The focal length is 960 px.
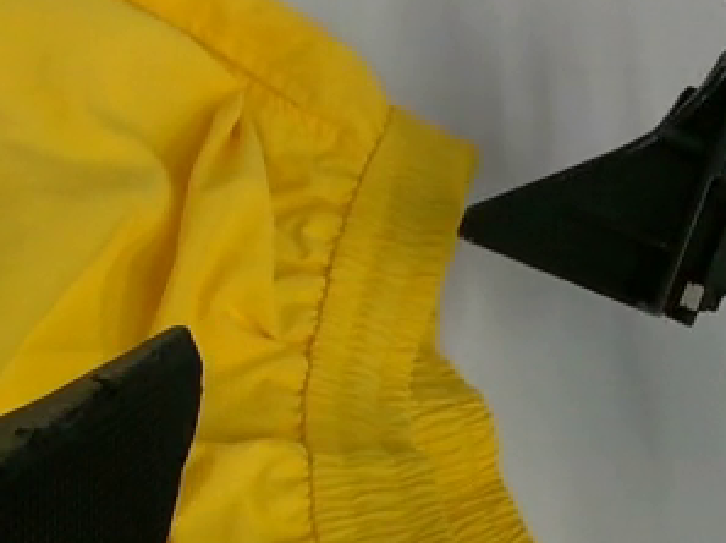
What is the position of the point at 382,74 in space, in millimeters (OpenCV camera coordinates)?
(10, -97, 469)

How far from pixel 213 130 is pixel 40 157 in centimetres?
6.5

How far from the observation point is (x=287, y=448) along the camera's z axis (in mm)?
342

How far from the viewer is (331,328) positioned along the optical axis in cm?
38.6

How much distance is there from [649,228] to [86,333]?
203 millimetres

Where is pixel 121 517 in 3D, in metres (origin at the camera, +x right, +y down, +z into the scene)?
(-0.030, 0.031, 0.126)

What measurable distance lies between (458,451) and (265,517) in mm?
105

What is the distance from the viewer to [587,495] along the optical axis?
18.24 inches

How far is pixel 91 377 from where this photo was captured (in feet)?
0.42

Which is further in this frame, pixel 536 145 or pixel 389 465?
pixel 536 145

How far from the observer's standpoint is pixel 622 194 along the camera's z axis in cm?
32.8

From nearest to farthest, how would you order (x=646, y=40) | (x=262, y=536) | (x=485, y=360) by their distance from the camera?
(x=262, y=536)
(x=485, y=360)
(x=646, y=40)

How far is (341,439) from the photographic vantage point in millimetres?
360

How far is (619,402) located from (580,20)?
0.740ft

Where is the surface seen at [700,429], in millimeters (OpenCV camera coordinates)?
(184, 87, 512)

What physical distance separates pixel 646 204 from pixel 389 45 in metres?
0.19

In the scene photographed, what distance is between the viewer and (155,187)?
37.4cm

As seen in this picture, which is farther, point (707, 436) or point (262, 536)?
point (707, 436)

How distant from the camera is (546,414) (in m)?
0.46

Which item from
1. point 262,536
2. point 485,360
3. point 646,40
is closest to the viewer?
point 262,536

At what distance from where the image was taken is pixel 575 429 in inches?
18.49

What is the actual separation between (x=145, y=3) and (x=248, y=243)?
11.4cm

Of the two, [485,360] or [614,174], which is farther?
[485,360]
